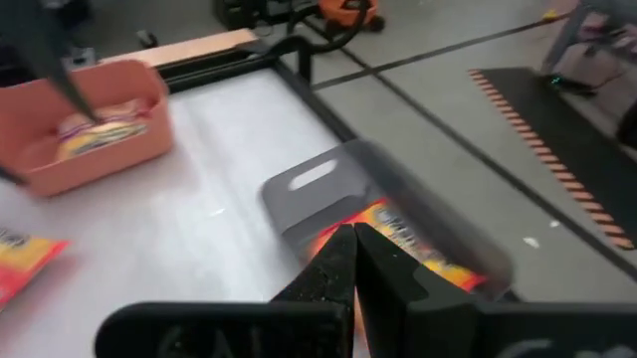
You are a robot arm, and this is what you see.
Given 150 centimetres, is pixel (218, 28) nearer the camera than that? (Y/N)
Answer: N
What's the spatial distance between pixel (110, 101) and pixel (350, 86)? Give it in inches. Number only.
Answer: 69.3
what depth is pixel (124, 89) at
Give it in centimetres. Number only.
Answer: 44.7
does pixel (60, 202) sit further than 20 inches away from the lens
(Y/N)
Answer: N
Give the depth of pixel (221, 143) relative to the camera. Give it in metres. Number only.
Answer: 0.446
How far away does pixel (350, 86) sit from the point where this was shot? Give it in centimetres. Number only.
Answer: 206.2
